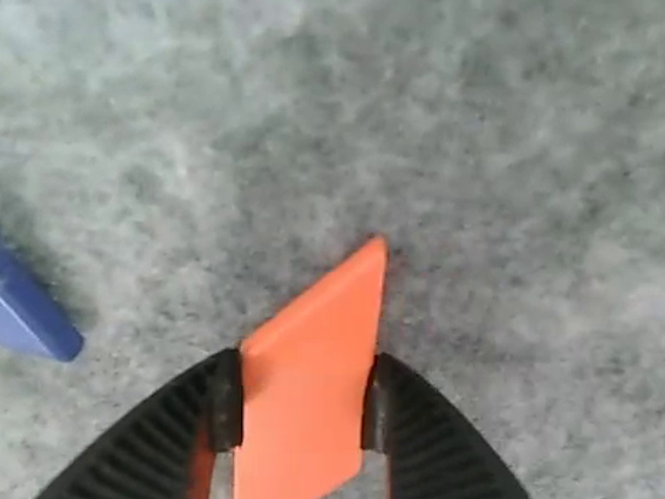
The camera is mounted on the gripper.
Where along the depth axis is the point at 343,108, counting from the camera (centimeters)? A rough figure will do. About 10 cm
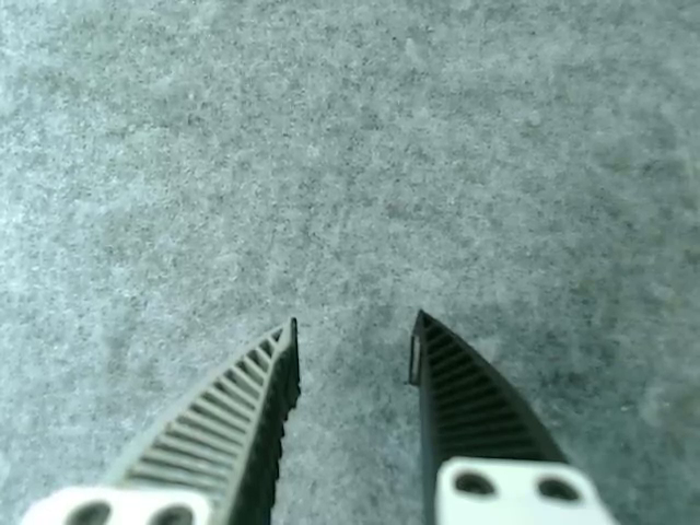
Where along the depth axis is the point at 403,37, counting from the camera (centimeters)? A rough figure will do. About 15 cm
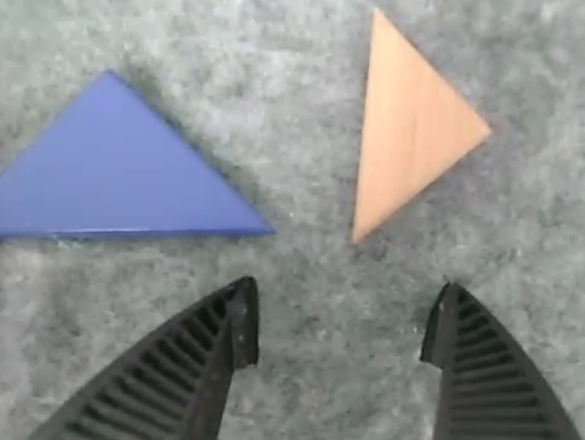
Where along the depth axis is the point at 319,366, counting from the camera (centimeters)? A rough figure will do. About 12 cm
